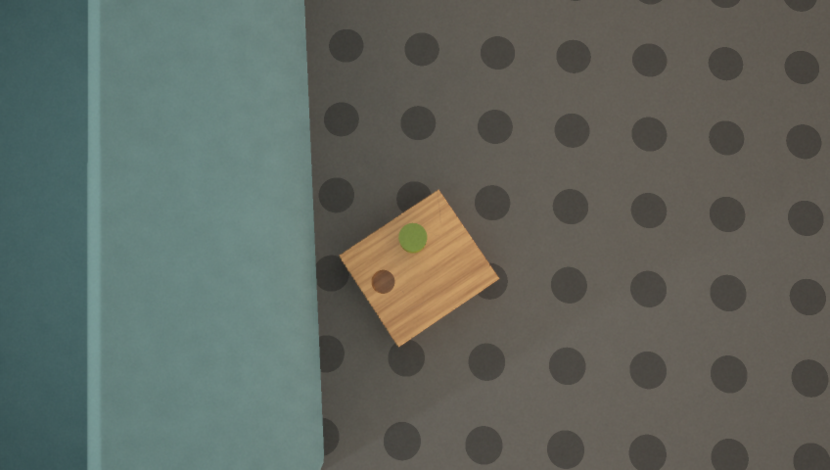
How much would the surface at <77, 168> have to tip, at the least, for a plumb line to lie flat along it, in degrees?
90
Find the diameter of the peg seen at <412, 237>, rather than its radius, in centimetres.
1.5
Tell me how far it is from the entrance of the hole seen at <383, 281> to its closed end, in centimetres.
1.4
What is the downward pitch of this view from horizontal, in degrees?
84
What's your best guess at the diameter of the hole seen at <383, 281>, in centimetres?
1.3
